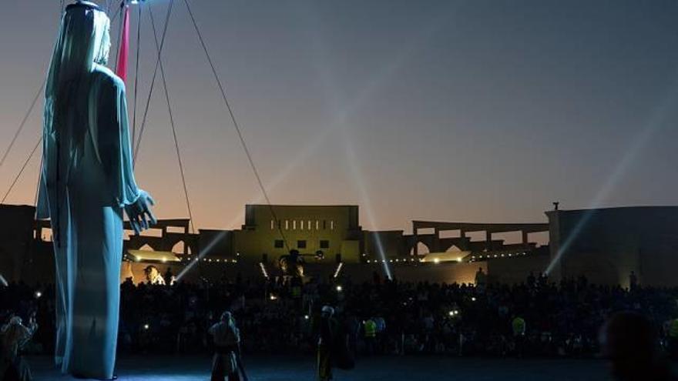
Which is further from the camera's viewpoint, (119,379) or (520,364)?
(520,364)

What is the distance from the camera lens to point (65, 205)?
12539 millimetres

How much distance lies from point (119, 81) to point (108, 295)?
3209 mm

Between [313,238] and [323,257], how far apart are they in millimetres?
1202

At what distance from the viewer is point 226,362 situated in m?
13.7

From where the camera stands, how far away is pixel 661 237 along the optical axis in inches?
1325

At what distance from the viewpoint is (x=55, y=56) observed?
40.9ft

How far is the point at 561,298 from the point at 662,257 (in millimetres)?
8573

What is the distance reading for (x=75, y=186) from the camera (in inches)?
490

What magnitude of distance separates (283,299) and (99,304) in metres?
16.5

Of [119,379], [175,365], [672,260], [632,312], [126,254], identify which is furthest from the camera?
[126,254]

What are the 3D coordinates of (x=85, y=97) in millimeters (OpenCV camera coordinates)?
(-3724, -1372, 12250)

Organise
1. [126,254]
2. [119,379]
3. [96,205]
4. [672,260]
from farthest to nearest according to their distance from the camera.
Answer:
[126,254] > [672,260] > [119,379] > [96,205]

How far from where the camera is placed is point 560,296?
2744 cm

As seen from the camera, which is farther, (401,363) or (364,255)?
(364,255)

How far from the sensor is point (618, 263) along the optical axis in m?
34.0

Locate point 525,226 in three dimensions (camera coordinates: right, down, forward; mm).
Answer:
(9526, 1854, 42625)

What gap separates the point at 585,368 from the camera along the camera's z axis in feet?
67.4

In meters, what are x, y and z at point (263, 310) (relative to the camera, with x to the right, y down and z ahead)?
(-2.48, 3.96, 27.45)

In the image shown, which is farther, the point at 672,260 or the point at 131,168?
the point at 672,260

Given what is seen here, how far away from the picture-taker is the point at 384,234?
4591 cm

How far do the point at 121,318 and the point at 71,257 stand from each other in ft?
46.9

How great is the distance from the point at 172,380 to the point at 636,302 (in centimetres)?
1677
